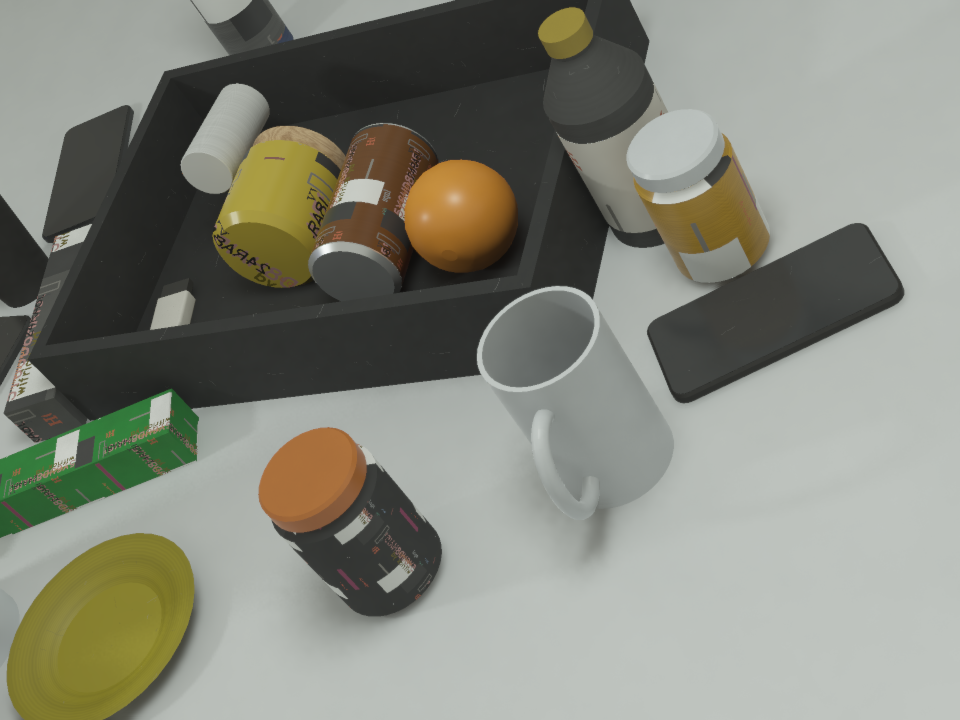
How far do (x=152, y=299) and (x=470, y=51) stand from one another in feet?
1.023

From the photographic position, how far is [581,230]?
40.09 inches

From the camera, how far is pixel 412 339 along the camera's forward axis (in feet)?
3.313

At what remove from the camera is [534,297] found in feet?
2.886

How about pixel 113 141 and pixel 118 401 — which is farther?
pixel 113 141

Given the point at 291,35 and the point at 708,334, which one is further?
the point at 291,35

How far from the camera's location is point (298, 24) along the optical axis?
1405 millimetres

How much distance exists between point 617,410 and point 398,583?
0.165 metres

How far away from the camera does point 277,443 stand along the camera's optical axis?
1.071m

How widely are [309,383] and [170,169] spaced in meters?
0.295

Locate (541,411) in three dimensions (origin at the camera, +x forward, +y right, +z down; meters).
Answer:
(0.843, 0.033, 0.027)

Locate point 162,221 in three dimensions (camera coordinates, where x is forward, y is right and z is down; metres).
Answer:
(1.261, -0.252, -0.110)

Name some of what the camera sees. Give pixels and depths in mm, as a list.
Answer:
- cylinder [225,138]: 1164 mm
- mug [577,406]: 845 mm

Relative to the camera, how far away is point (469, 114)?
3.946ft

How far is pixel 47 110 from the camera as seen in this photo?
1.512 meters

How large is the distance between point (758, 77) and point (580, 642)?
0.436 meters

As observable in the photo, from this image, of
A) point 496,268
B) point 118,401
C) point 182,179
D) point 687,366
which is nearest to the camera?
point 687,366

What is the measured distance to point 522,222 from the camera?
3.598 ft
